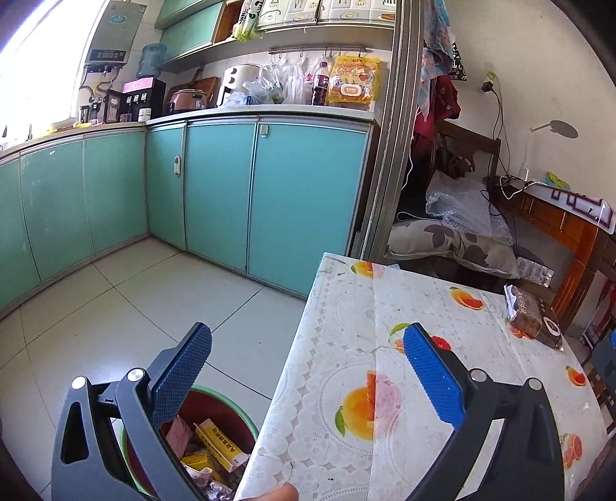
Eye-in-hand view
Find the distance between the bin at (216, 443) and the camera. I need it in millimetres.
The depth is 335 mm.
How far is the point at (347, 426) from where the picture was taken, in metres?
The depth is 0.145 m.
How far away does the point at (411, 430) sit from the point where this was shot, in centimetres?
14.1 cm, roughly.
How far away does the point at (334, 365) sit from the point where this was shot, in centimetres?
Close to 20.0 cm.
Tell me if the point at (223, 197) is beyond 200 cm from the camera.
No.
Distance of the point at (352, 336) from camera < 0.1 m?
No.
